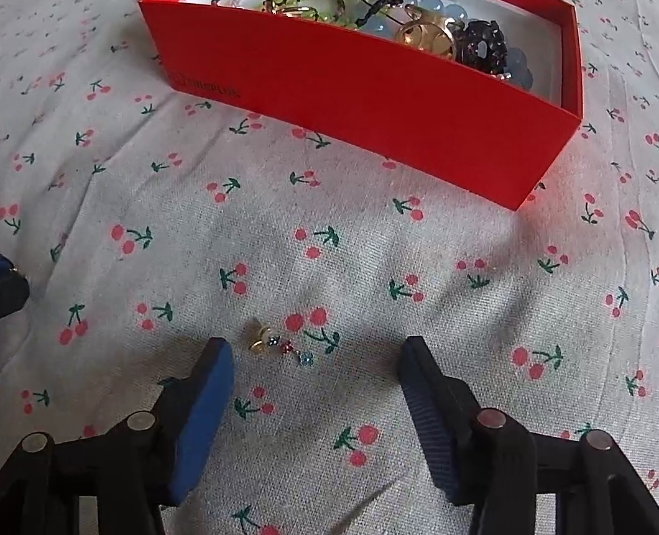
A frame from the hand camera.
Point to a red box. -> <367, 102>
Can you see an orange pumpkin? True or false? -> False.
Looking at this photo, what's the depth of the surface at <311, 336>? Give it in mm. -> Approximately 121 mm.
